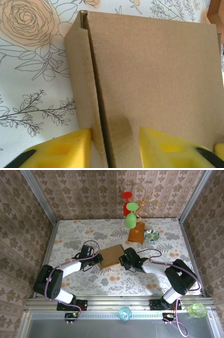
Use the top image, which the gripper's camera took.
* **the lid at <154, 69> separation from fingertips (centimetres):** 5.8
